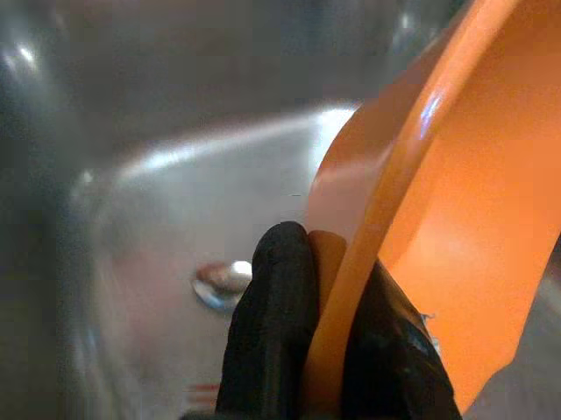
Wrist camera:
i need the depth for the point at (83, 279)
22.4 cm.

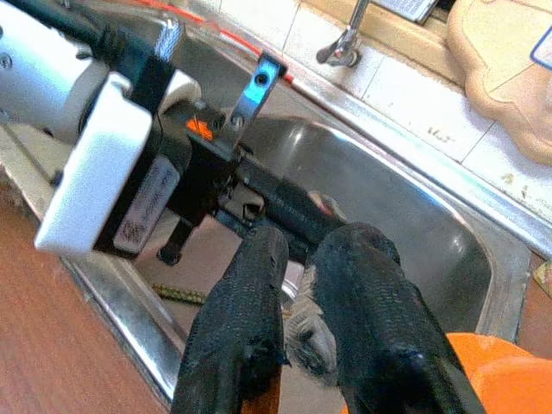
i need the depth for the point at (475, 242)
41.1 cm.

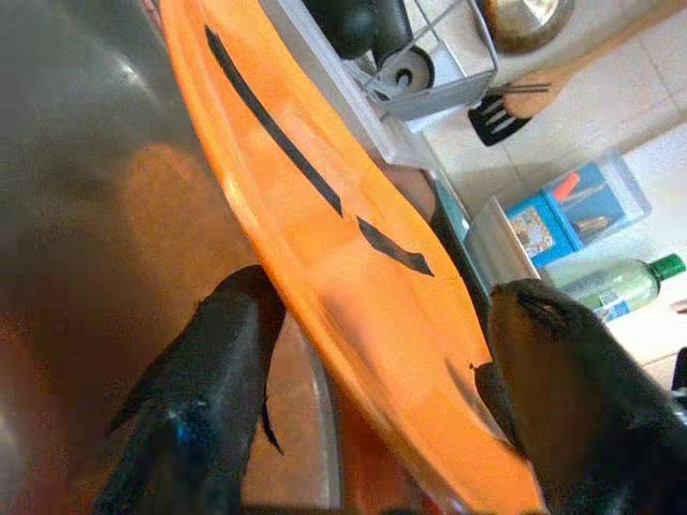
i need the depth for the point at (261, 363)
7.8 cm.

